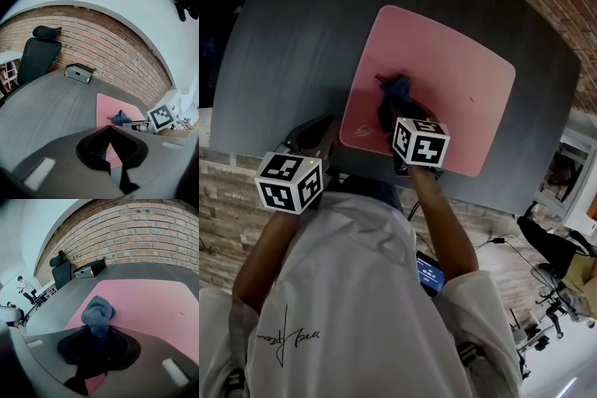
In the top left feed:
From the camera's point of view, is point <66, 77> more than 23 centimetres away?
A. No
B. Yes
B
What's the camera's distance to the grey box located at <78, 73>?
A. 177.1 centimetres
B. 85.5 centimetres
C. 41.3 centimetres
C
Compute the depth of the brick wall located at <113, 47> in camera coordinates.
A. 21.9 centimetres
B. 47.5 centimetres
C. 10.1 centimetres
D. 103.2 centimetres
B
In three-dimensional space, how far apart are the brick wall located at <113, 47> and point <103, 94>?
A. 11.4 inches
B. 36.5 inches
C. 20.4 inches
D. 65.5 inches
C
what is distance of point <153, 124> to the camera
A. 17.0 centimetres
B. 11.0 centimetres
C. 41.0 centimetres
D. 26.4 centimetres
B
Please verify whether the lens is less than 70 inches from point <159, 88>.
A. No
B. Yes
B
